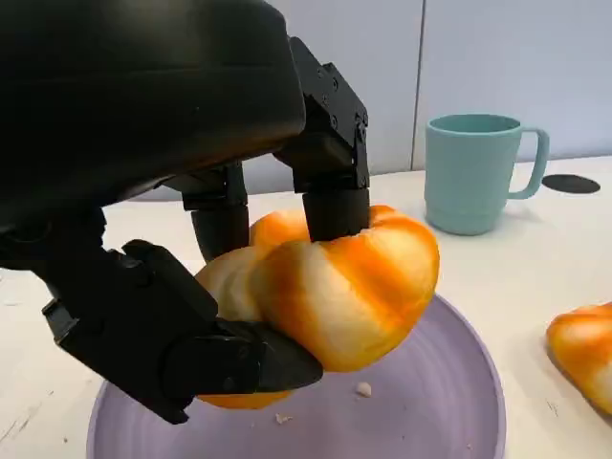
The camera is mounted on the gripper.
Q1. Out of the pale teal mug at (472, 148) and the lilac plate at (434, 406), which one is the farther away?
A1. the pale teal mug

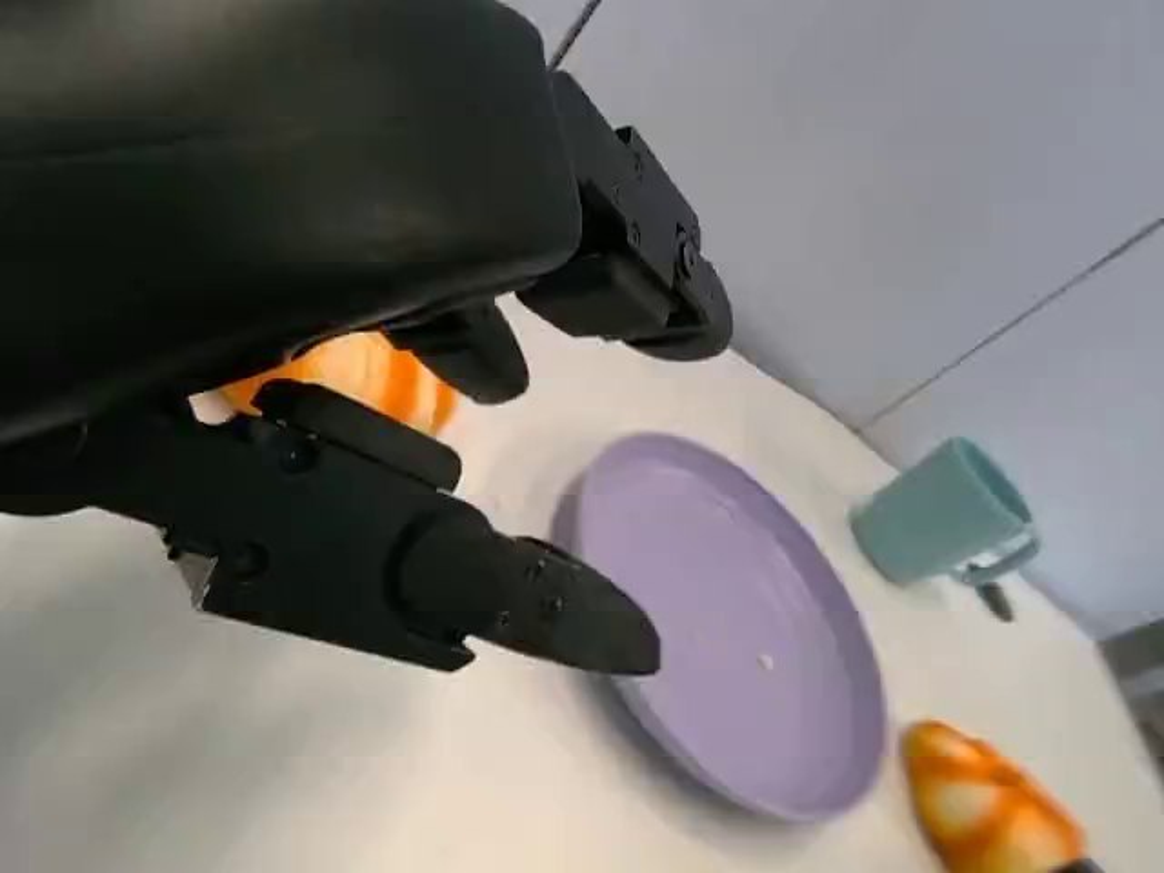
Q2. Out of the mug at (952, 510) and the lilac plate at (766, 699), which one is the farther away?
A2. the mug

